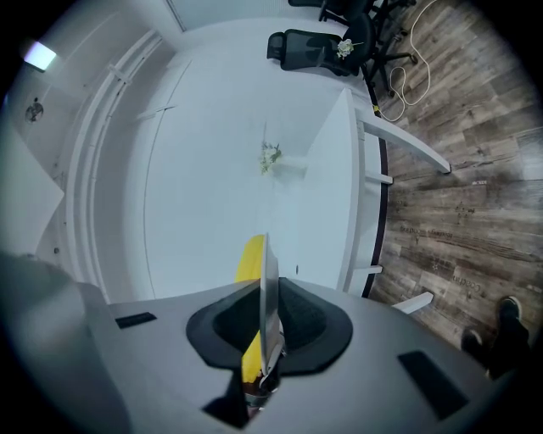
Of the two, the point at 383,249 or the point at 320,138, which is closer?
the point at 320,138

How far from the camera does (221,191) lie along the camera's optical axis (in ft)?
3.004

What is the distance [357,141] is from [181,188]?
3.847ft

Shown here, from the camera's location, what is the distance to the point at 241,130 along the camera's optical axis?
892 millimetres

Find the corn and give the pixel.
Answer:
(249, 263)

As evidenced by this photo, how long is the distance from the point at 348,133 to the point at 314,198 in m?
0.343

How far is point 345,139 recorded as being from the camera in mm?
321

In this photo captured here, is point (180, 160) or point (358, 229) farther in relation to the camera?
point (180, 160)

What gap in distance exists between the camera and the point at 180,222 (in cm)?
92.4

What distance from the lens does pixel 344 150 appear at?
13.06 inches

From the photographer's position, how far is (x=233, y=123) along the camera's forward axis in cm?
89.0

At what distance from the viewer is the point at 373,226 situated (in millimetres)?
912

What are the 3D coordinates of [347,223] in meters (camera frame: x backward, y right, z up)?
(-0.298, 0.191, -0.018)

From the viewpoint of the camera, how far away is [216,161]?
2.970 ft

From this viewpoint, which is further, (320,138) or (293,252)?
(293,252)

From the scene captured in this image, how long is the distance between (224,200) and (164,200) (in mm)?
588

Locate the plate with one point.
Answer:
(267,297)

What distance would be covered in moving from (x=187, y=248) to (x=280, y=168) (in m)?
0.983

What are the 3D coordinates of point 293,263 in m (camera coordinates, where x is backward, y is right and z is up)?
(-0.932, 0.157, -0.358)
